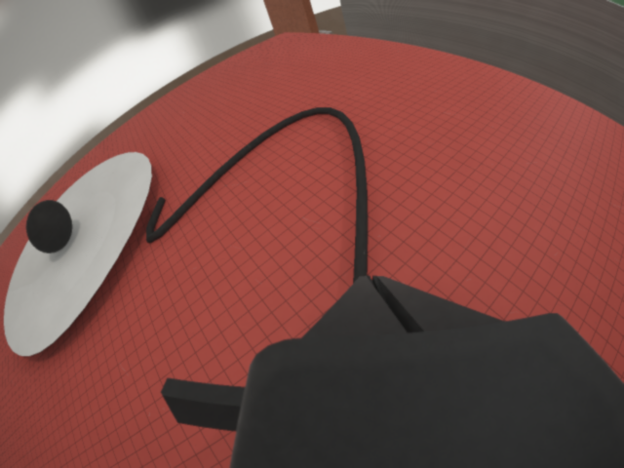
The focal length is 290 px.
Input: what is distance of the plate at (58,275) to the camera
Output: 0.211 m.
Input: Given the spot at pixel (331,260) and the spot at pixel (54,249), return the one closer to the camera.
Output: The spot at pixel (331,260).
Input: How far off is the ball at (49,226) from whoever took this picture?
Output: 0.202 m.
Input: From this vantage point, how far off is the spot at pixel (271,163)?
Output: 0.221 m.
Input: What is the distance between the ball at (49,226) and the plate at (58,275), measured point to point?
Output: 0.049 m.
Input: What's the as-the-crow-flies distance from the spot at pixel (230,248) to the spot at pixel (271,163)?
Output: 0.080 m.
Input: Estimate the camera's range to the spot at pixel (285,38).
Output: 0.480 m.
Input: So how far away from us is the spot at pixel (230,248) in this picture?
Output: 0.178 m.
